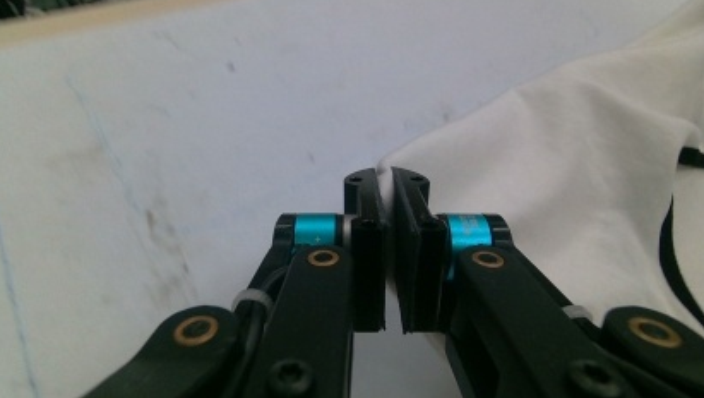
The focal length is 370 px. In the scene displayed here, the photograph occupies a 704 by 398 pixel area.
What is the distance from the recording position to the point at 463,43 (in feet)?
1.00

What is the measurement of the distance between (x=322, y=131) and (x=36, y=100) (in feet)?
0.56

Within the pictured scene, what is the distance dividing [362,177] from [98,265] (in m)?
0.13

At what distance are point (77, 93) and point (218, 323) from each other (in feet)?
0.78

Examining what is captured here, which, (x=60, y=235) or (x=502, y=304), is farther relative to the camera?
(x=60, y=235)

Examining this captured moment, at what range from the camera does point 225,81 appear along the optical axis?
0.25 m

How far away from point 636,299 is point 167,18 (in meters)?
0.36

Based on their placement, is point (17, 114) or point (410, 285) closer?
point (410, 285)

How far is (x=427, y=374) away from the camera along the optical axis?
0.15 m

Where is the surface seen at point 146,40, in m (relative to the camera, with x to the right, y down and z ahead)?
(-0.150, -0.115, 0.267)

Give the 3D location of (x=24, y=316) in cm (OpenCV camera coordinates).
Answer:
(-12.9, 4.6, 14.5)

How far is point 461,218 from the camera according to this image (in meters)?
0.09

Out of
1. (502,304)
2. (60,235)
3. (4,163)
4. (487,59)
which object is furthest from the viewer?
(487,59)

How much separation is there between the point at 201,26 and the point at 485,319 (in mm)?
304

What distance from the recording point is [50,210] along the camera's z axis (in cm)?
17.5

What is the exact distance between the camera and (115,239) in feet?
0.55

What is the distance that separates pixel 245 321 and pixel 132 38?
0.928 ft

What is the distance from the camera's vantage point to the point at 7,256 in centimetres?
15.9

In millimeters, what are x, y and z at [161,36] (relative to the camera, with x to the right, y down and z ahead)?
(-140, -119, 271)

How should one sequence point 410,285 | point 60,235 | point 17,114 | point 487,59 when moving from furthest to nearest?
1. point 487,59
2. point 17,114
3. point 60,235
4. point 410,285

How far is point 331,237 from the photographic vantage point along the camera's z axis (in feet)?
0.28

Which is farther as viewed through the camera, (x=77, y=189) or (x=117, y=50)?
(x=117, y=50)

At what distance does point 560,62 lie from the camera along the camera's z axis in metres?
0.30
